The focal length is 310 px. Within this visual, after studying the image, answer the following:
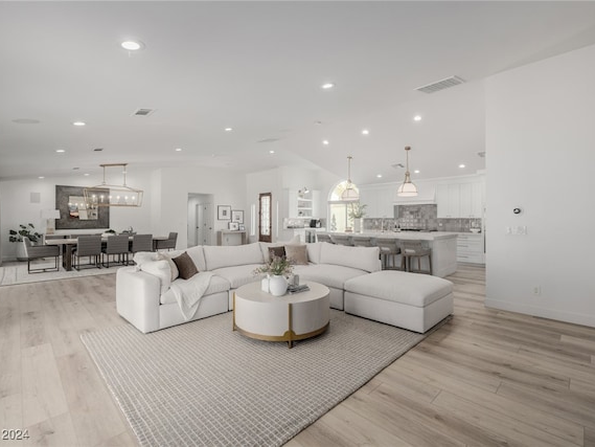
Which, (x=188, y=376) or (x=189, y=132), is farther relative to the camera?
(x=189, y=132)

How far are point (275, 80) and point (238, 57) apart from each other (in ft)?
2.15

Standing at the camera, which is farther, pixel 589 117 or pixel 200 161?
pixel 200 161

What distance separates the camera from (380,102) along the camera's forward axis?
4431 mm

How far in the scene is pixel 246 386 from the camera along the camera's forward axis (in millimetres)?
2396

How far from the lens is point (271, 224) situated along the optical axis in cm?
1109

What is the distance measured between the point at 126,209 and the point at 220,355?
9.47 m

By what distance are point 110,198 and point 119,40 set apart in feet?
29.8

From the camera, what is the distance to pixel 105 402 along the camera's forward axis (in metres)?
2.24

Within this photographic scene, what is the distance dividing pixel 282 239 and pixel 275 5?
344 inches

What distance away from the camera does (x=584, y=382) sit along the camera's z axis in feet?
7.86

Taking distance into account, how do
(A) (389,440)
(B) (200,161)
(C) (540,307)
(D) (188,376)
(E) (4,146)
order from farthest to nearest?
(B) (200,161)
(E) (4,146)
(C) (540,307)
(D) (188,376)
(A) (389,440)

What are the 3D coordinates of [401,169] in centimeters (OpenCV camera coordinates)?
(291, -152, 866)

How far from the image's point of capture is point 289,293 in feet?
11.5

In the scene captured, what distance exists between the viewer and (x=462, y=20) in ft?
8.23

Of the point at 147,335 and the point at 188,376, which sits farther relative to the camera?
the point at 147,335

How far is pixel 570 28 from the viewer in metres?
2.94

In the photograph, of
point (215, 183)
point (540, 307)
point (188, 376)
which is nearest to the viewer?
point (188, 376)

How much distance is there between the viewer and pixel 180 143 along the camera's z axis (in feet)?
20.9

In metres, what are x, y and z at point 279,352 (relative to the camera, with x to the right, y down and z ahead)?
(-0.17, 1.24, 3.00)

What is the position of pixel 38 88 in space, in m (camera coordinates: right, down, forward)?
(-2.43, -1.27, 2.98)

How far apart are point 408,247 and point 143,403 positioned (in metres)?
5.19

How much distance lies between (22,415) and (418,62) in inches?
174
